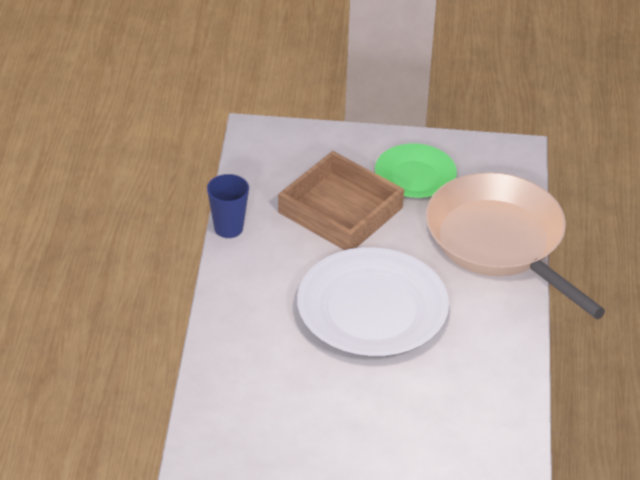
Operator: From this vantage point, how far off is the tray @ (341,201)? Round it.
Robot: 310cm
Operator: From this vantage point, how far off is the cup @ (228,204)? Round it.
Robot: 296cm
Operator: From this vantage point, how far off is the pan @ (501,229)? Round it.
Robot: 306cm
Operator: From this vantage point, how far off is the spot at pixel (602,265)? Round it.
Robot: 421cm
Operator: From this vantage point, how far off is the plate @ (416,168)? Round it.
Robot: 317cm
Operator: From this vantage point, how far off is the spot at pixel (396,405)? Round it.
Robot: 276cm
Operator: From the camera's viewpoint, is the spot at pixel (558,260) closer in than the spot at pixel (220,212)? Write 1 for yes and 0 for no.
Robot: 0
